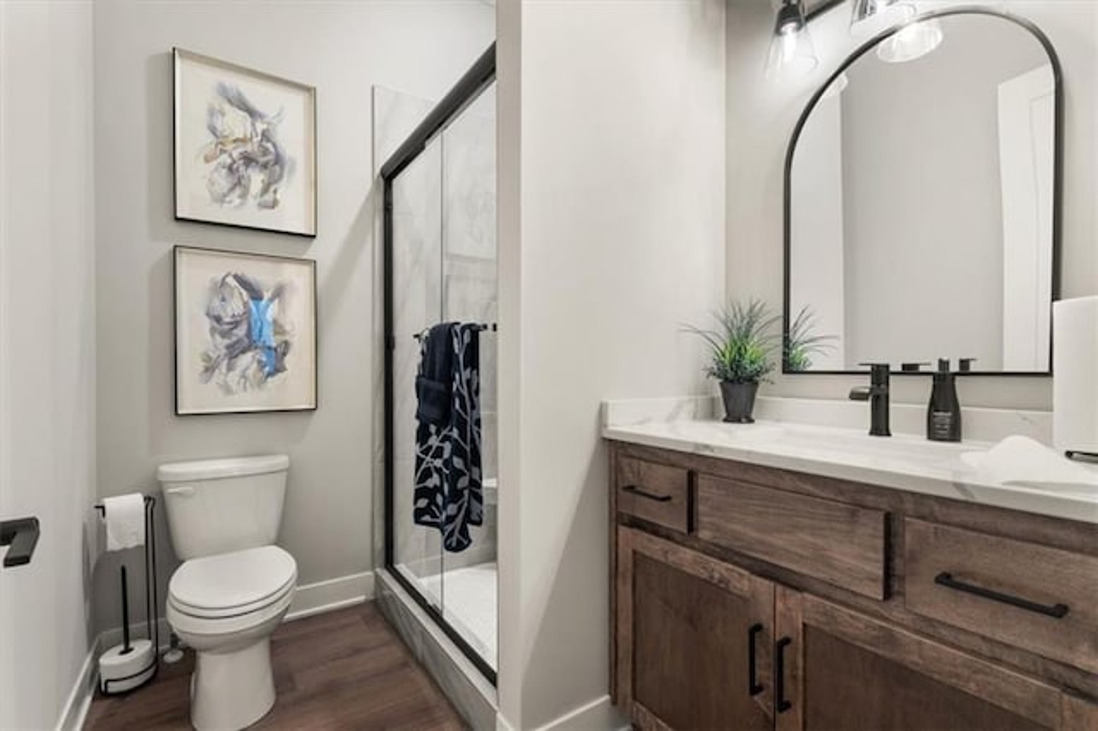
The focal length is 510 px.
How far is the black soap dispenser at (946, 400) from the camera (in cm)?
123.9
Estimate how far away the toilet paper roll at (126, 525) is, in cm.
181.0
